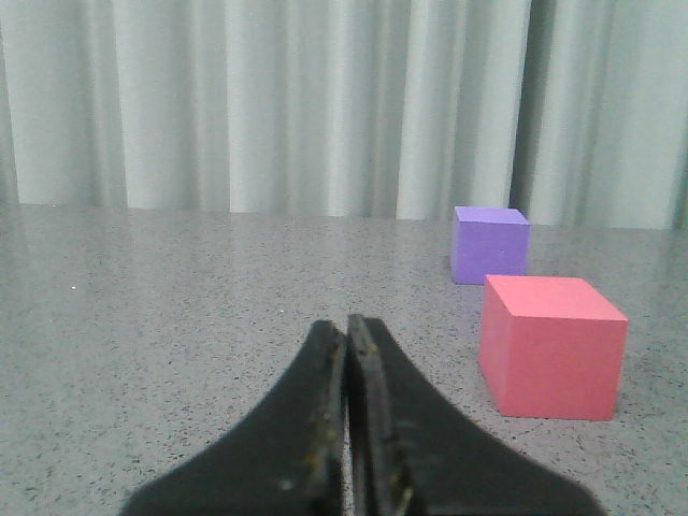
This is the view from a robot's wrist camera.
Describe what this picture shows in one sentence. A dark gripper reaches over a speckled grey surface with a pink cube and a purple cube on the right, in front of a pale curtain-like backdrop.
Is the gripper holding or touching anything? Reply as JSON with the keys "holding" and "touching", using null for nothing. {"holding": null, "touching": null}
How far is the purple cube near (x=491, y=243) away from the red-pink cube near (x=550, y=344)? 199 millimeters.
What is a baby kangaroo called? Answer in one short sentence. A baby kangaroo is called a joey.
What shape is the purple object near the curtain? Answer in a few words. A cube
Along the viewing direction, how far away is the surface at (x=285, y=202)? 753 millimeters.
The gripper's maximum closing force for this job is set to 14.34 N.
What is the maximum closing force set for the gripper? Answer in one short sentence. The maximum closing force is set to 14.34 N.
